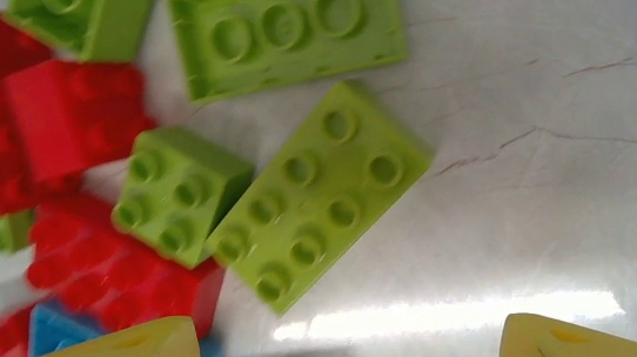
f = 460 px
### In a pixel editor, which arrow, left or right, would you hold to drag a marker placed on the small green four-stud brick at pixel (181, 192) over to the long lime green eight-stud brick at pixel (322, 192)?
[a] left
[b] right
b

### If the small green four-stud brick at pixel (181, 192) and the long lime green eight-stud brick at pixel (322, 192) got mixed up and traded places, where would the small green four-stud brick at pixel (181, 192) sit relative to the long lime green eight-stud brick at pixel (322, 192) afterward, left or right?
[a] right
[b] left
a

